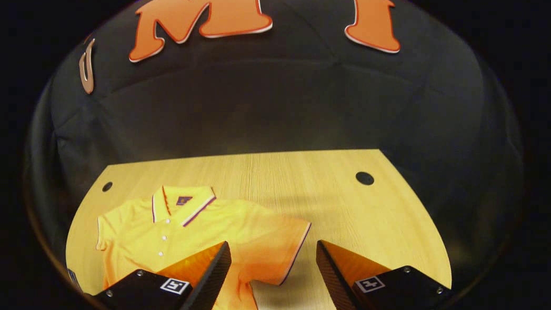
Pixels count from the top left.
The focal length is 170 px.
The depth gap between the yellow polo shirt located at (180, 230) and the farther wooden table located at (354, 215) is 39 millimeters.
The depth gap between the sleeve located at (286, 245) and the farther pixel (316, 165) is 211 millimeters.
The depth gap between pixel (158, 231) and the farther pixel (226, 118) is 169 millimeters.
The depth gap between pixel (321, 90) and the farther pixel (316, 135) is 100 millimeters.
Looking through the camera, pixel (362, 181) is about 388 millimeters away.
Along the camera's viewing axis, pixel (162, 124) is 404 millimeters out.
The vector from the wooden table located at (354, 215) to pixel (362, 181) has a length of 124 millimeters.
